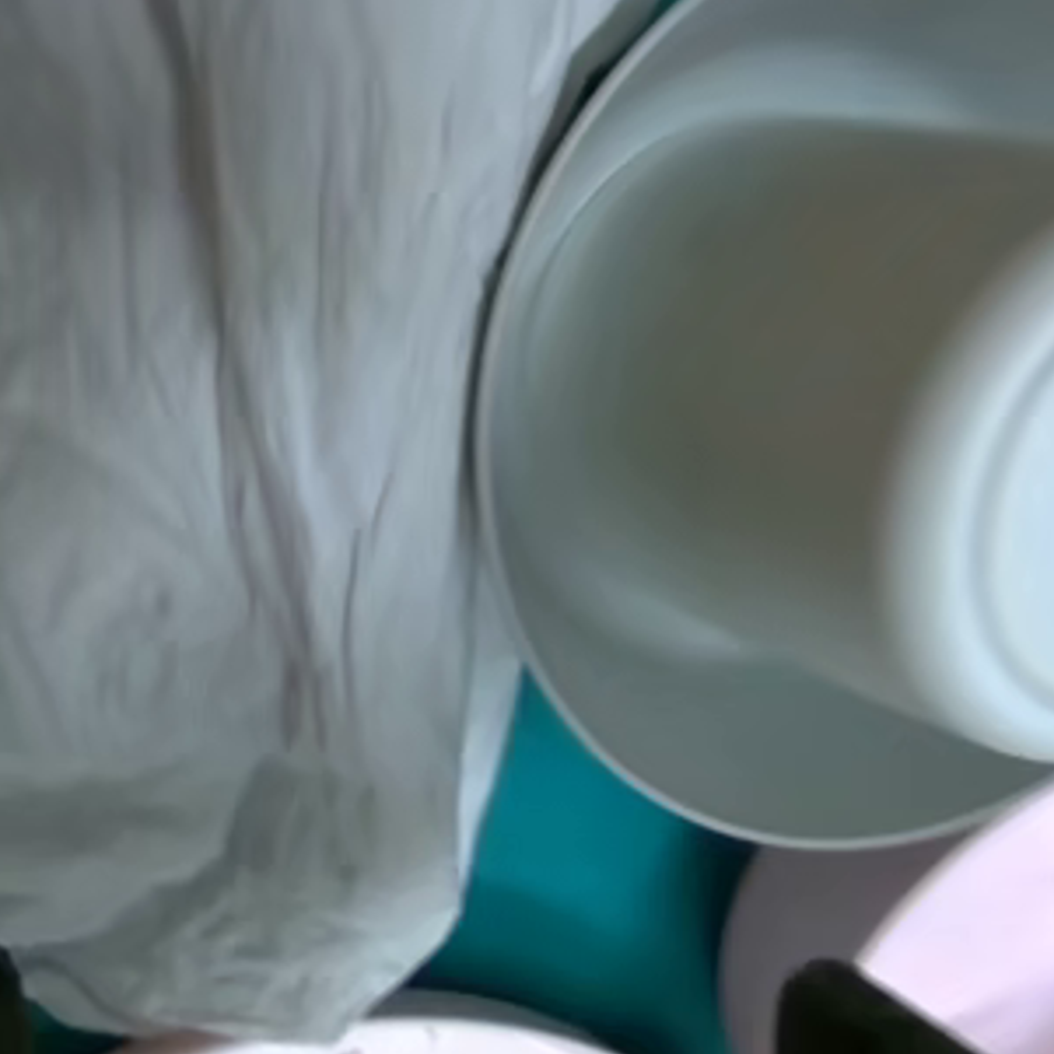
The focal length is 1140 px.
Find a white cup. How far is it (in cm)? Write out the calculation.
Position in the image: (982, 456)
Edges: (922, 719), (1018, 142)
Size in the image = sqrt((1018 - 922)**2 + (719 - 142)**2) = 585 px
Actual size ~ 5.4 cm
Distance = focal length * actual size / size in the image = 1140 * 5.4 / 585 = 10.5 cm
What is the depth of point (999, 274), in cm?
9.4
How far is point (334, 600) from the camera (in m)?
0.154
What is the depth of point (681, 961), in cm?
21.9
